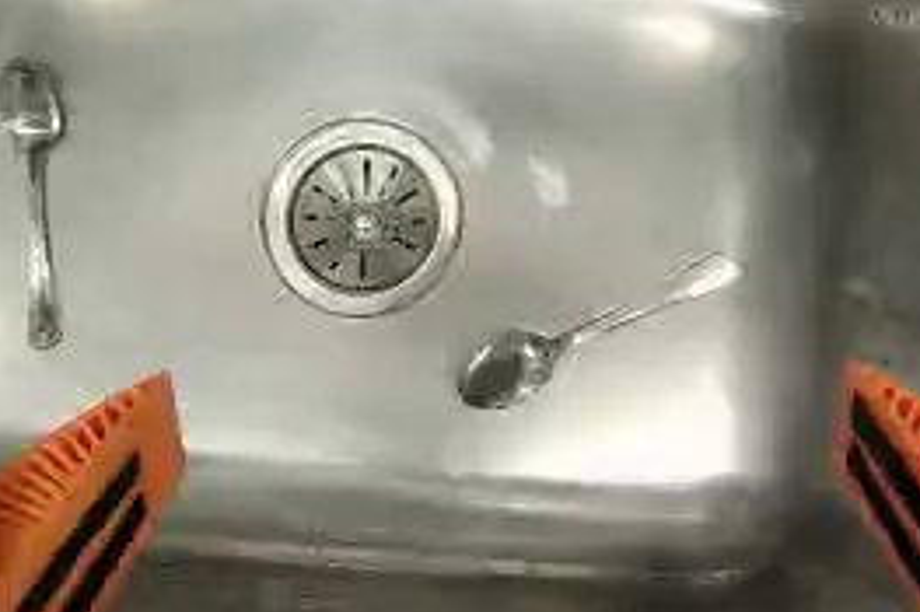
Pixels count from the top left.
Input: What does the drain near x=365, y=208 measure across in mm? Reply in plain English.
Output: 112 millimeters or so.
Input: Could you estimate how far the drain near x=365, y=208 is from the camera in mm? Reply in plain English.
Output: Somewhere near 489 millimeters.
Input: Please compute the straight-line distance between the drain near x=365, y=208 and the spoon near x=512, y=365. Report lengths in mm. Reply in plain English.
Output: Estimated: 124 millimeters.
